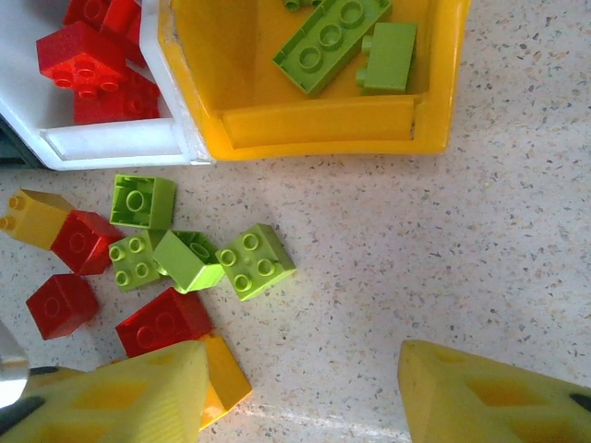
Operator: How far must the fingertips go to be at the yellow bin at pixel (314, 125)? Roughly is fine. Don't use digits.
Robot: Eleven centimetres.
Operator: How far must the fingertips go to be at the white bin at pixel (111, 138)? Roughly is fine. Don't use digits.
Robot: Eighteen centimetres.
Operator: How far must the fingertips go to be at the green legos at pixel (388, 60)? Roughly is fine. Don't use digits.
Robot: Fourteen centimetres.
